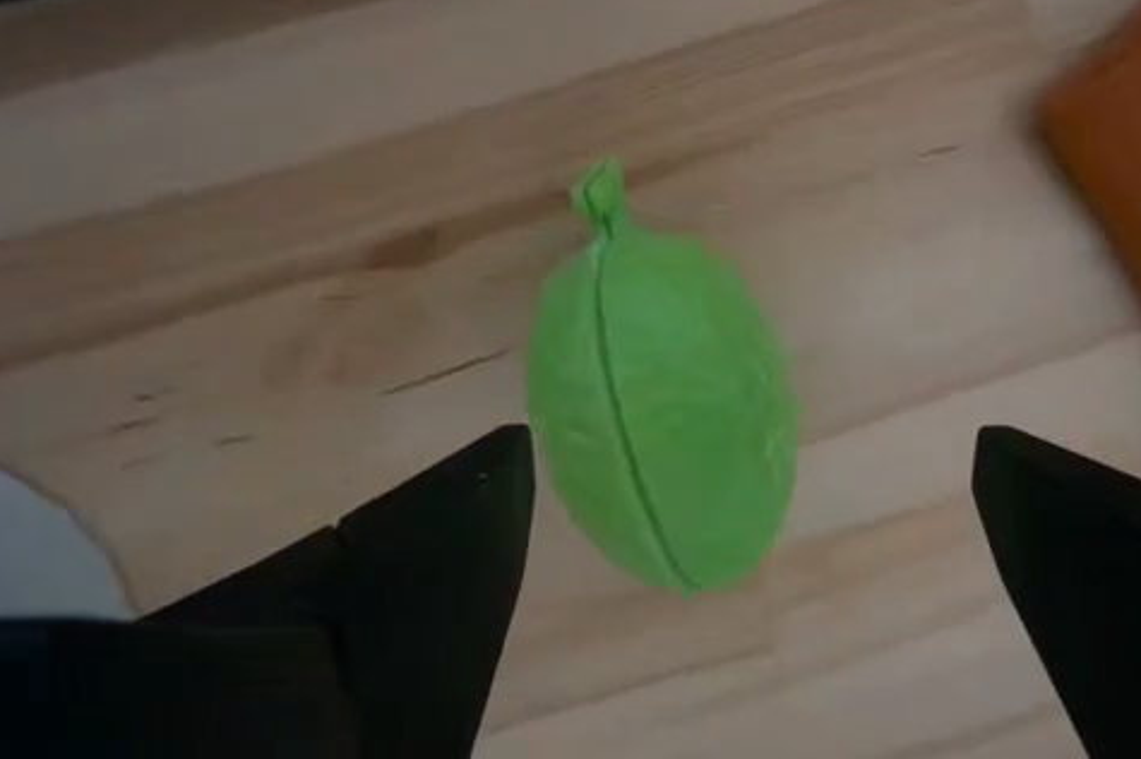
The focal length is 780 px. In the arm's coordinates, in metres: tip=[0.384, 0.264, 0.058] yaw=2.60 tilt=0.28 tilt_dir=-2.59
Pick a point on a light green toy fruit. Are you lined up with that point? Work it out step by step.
Light green toy fruit: pixel (661, 445)
Spot straight below the gripper: (725, 427)
Offset right in the picture: about -0.011 m
Offset up in the picture: about -0.002 m
Picture right, in the arm's axes = (cos(yaw), sin(yaw)) = (cos(2.60), sin(2.60)) = (-0.857, 0.516)
Picture up, in the arm's axes = (-sin(yaw), cos(yaw)) = (-0.516, -0.857)
Move = offset right * picture right + offset up * picture up = -0.011 * (-0.857, 0.516) + (-0.002) * (-0.516, -0.857) = (0.010, -0.004) m
New position = tip + move = (0.384, 0.264) + (0.010, -0.004) = (0.394, 0.260) m
Distance to move = sqrt(0.010^2 + (-0.004)^2) = 0.011 m
Lined up (within 0.02 m)? 0.011 < 0.02, so yes
